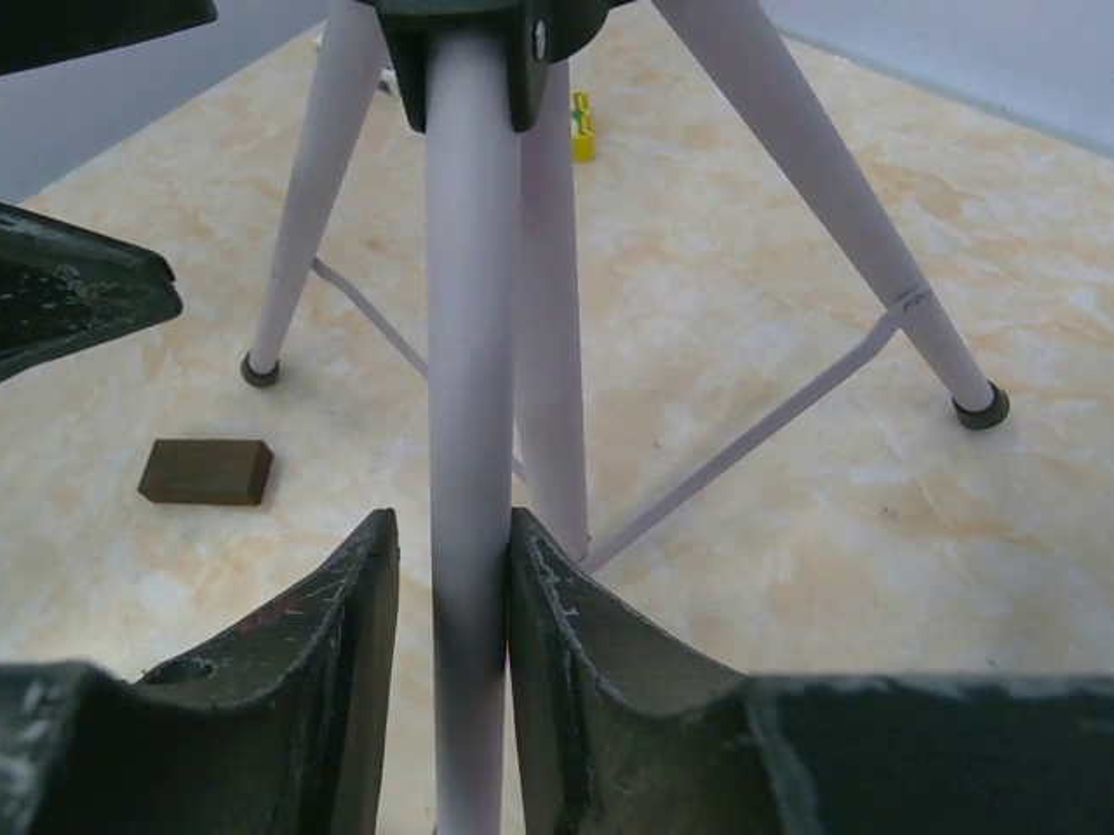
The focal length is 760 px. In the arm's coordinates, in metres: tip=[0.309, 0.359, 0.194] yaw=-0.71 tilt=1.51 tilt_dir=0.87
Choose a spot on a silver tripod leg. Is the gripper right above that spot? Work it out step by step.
Silver tripod leg: at (467, 313)
Spot straight below the gripper: (521, 747)
Gap right in the image ≈ 0.011 m, ignoring height (the point only appears left of the landing spot because of the viewpoint)
Gap up in the image ≈ 0.003 m
Image right, in the arm's axes = (cos(yaw), sin(yaw)) = (cos(-0.71), sin(-0.71)) = (0.758, -0.652)
Image up, in the arm's axes = (-sin(yaw), cos(yaw)) = (0.652, 0.758)
Move = gap right * image right + gap up * image up = 0.011 * (0.758, -0.652) + 0.003 * (0.652, 0.758) = (0.010, -0.005) m
New position = tip + move = (0.309, 0.359) + (0.010, -0.005) = (0.319, 0.354) m
Length of the move = sqrt(0.010^2 + (-0.005)^2) = 0.011 m
Lined up (within 0.02 m)? 0.011 < 0.02, so yes
